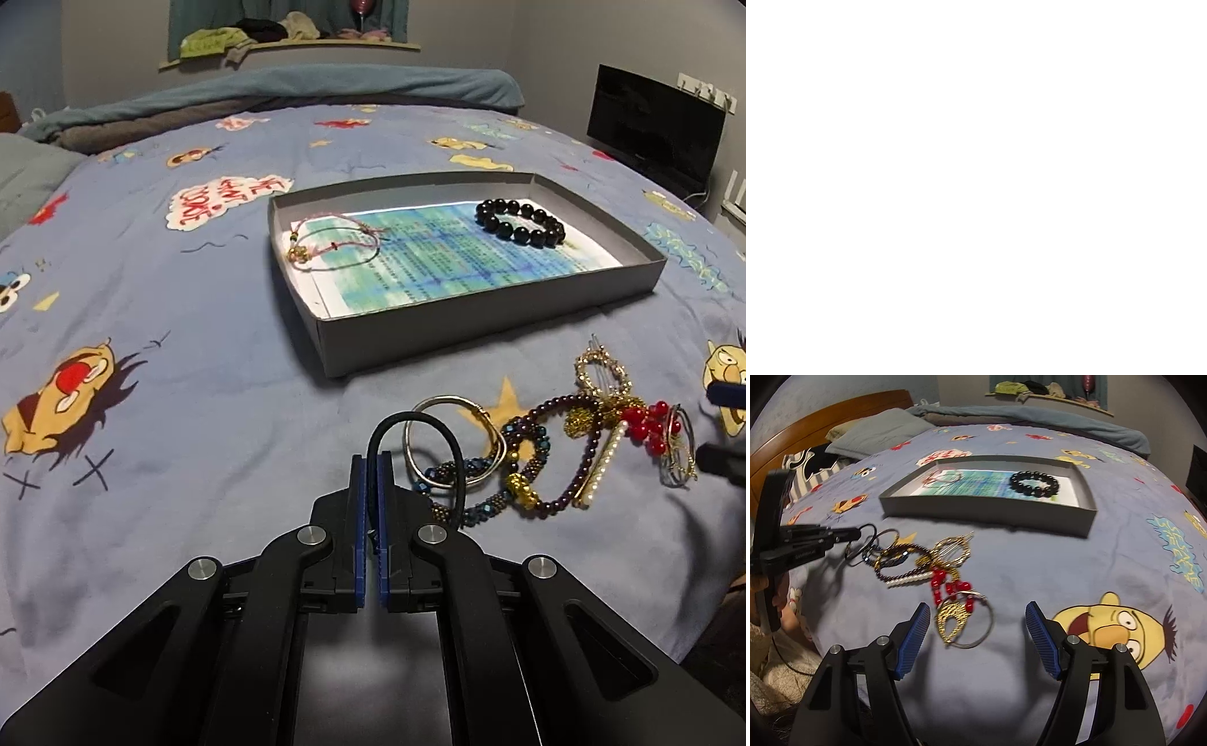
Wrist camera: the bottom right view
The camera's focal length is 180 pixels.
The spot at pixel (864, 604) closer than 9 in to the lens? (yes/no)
Yes.
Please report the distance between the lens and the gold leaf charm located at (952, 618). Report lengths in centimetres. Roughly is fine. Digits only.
14
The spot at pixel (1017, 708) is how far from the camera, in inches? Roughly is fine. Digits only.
4
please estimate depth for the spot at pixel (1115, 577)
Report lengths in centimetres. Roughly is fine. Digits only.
13
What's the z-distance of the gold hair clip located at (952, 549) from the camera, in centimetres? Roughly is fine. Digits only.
18
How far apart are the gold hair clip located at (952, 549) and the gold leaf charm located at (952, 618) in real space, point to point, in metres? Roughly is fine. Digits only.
0.07
